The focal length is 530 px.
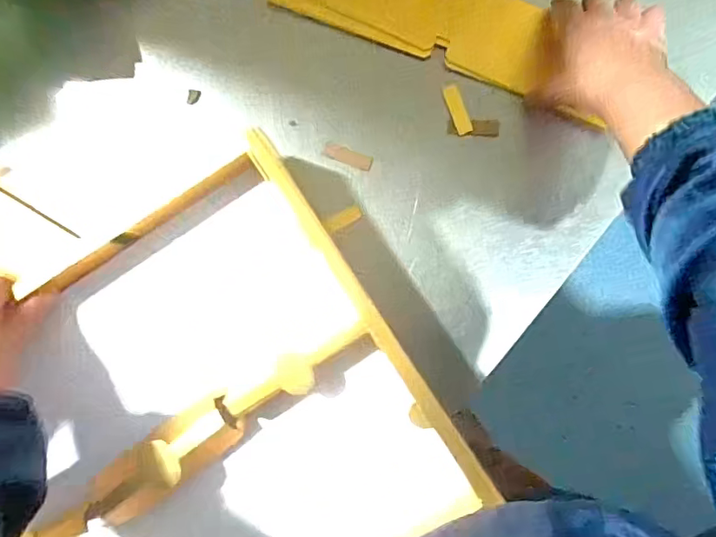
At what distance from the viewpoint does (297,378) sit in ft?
1.47

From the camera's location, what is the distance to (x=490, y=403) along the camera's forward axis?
0.54 metres

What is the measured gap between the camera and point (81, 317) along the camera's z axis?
0.49 metres

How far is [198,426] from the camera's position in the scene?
0.46 metres

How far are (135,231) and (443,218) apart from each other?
0.30m

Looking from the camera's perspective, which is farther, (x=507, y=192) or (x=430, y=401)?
(x=507, y=192)

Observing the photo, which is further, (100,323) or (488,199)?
(488,199)

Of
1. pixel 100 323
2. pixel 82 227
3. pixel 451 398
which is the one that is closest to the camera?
pixel 100 323

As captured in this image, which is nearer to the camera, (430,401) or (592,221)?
(430,401)

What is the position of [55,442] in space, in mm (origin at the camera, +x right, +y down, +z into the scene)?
(-276, 159, 479)

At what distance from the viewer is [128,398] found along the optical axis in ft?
1.62

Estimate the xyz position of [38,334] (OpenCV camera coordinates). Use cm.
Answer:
(-28.2, 5.8, 46.5)

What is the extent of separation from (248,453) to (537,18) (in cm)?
50.5

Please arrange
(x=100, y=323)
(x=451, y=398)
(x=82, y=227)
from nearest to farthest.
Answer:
(x=100, y=323) < (x=451, y=398) < (x=82, y=227)

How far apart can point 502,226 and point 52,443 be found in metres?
0.47

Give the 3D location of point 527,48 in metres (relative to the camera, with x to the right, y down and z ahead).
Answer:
(0.170, -0.222, 0.529)

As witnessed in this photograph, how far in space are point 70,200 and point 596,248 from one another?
22.28 inches

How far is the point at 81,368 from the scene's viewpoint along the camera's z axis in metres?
0.49

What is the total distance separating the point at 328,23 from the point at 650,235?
39.3cm

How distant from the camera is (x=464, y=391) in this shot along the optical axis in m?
0.54

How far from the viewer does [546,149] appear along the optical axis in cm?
54.1

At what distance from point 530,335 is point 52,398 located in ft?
1.51

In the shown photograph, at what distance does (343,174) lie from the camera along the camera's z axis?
53.9 cm
